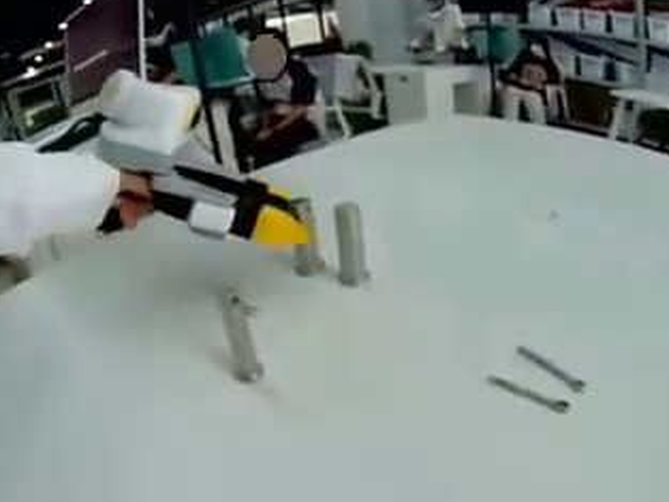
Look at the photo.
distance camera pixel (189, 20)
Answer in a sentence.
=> Pixel (189, 20) sits 69.9 inches from the camera.
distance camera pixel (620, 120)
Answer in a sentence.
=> Pixel (620, 120) sits 100.4 inches from the camera.
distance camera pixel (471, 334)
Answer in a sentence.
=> Pixel (471, 334) sits 11.5 inches from the camera.
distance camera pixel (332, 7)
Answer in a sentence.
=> Pixel (332, 7) sits 204.4 inches from the camera.
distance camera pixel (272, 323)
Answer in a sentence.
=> Pixel (272, 323) sits 12.9 inches from the camera.
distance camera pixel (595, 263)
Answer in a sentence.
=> Pixel (595, 263) sits 14.4 inches from the camera.
